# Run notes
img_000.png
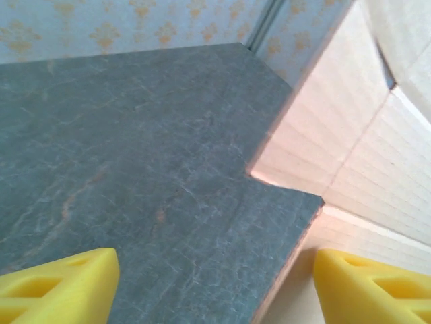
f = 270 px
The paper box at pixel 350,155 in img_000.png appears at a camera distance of 8.2 cm.
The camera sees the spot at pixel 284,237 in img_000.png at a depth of 41.1 cm.
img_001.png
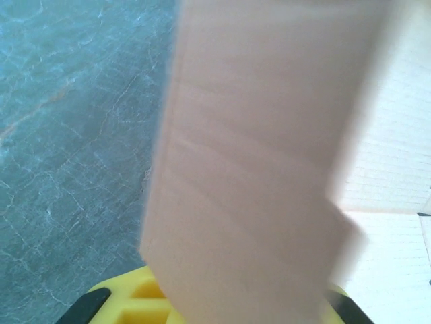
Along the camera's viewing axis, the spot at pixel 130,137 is 20.6 cm out.
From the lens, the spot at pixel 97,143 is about 19.9 cm away.
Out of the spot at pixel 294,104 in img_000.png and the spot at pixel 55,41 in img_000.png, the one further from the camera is the spot at pixel 55,41 in img_000.png.
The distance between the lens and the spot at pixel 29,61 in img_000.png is 43.5 cm.
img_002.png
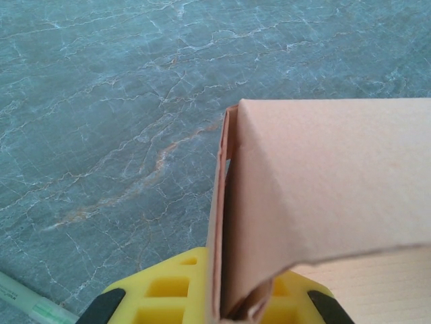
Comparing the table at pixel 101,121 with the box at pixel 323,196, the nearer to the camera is the box.
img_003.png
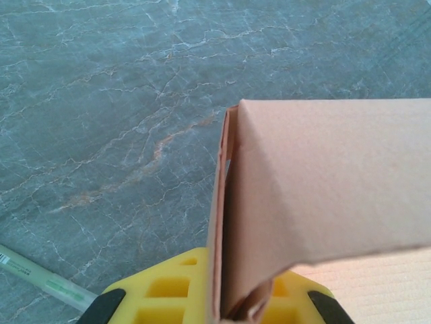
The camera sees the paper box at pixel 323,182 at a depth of 6.1 cm.
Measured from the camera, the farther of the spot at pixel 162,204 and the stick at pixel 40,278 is the spot at pixel 162,204.
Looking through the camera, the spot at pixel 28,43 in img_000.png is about 41.9 cm away.
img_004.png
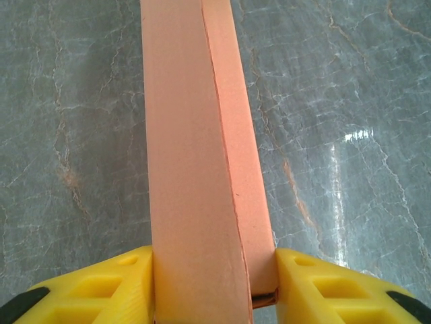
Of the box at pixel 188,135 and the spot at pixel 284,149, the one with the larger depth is the spot at pixel 284,149.
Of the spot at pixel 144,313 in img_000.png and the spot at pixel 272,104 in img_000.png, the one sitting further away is the spot at pixel 272,104 in img_000.png.
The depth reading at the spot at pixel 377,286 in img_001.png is 15.3 cm.
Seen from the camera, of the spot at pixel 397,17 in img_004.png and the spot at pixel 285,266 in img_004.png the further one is the spot at pixel 397,17 in img_004.png.
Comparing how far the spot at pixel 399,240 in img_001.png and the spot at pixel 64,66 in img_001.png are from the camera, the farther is the spot at pixel 64,66 in img_001.png.
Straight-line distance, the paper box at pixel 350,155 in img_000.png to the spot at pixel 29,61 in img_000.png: 52.2 cm.
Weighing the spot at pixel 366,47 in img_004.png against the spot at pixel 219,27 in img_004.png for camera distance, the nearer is the spot at pixel 219,27 in img_004.png.
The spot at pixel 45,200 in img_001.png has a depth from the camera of 17.4 cm.
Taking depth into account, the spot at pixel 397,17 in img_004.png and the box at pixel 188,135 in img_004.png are 29.9 cm apart.
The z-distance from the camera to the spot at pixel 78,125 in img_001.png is 20.4 cm.
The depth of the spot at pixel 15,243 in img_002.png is 18.4 cm.
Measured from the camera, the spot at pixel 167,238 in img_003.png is 22.2 cm away.
